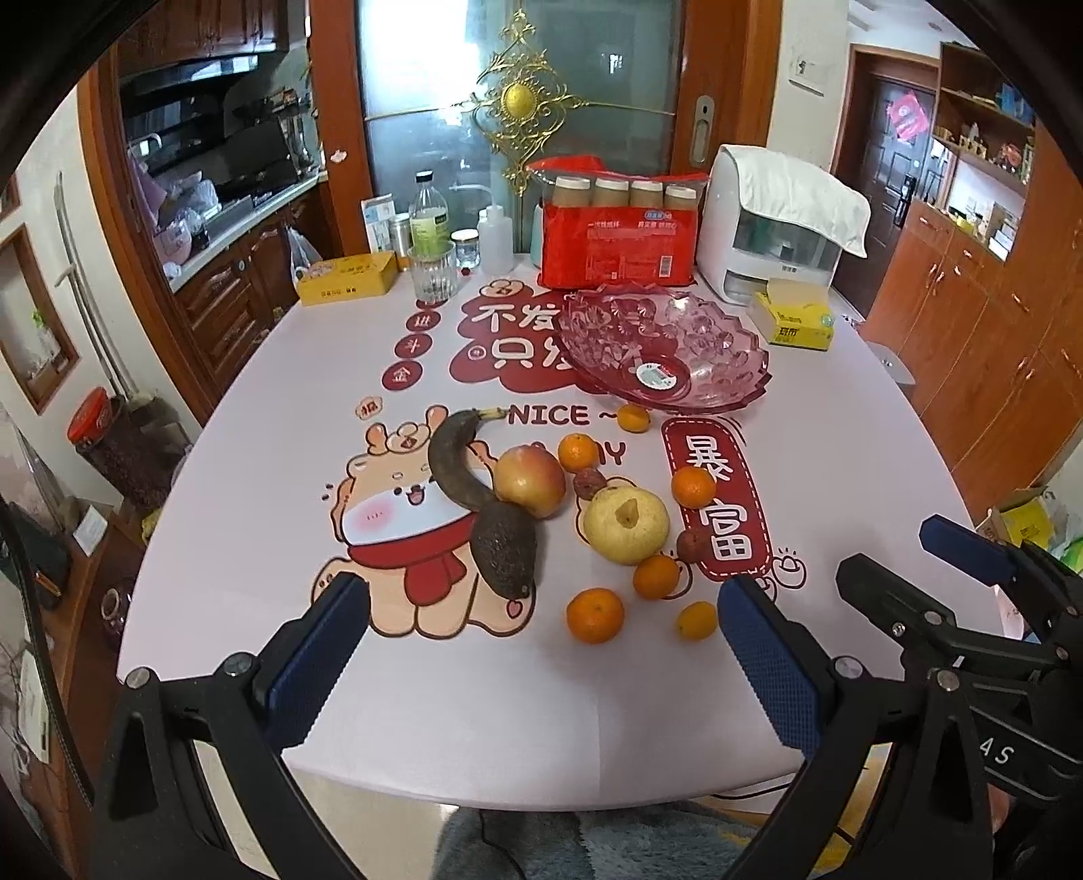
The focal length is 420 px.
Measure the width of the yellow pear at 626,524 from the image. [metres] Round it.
Around 0.07 metres, I'd say.

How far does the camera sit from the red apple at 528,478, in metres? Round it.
Somewhere near 0.35 metres.

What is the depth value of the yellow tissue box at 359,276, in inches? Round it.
25 inches.

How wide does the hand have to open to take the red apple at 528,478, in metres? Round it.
Probably around 0.06 metres.

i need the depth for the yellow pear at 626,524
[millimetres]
Close to 328 millimetres.

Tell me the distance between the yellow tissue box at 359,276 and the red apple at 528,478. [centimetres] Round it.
Best guess: 54 centimetres.

